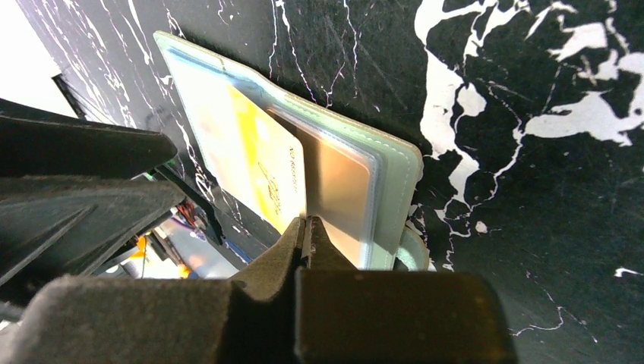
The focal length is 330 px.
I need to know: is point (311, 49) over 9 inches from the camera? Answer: No.
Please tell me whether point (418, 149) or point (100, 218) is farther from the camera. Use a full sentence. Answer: When point (418, 149) and point (100, 218) are compared by camera distance, the farther is point (100, 218).
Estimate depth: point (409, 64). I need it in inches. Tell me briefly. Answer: The camera's distance to point (409, 64) comes out to 3.6 inches.
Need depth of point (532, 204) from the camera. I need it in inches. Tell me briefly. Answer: The distance from the camera to point (532, 204) is 3.5 inches.
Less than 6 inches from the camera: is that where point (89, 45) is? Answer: No.
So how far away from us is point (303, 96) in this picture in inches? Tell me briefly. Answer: Looking through the camera, point (303, 96) is about 5.1 inches away.
